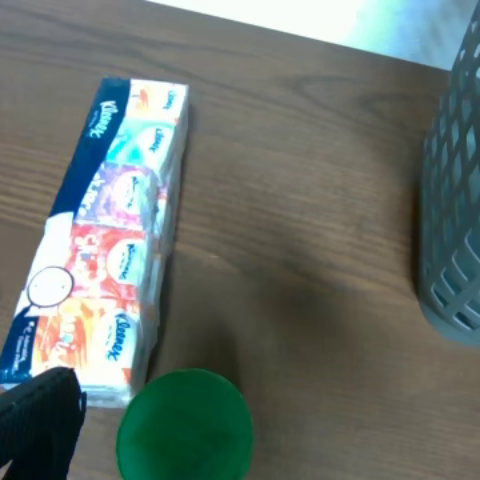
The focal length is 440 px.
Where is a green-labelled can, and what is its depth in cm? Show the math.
Pixel: (187, 426)
Edge pixels: (122, 424), (251, 424)
Size in pixels = 251 − 122 = 129 px
True size ≈ 6.2 cm
Depth = focal length × true size ÷ size in pixels = 440 × 6.2 ÷ 129 = 21.1 cm
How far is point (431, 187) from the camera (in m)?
0.351
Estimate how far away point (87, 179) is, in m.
0.308
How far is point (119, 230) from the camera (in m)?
0.295
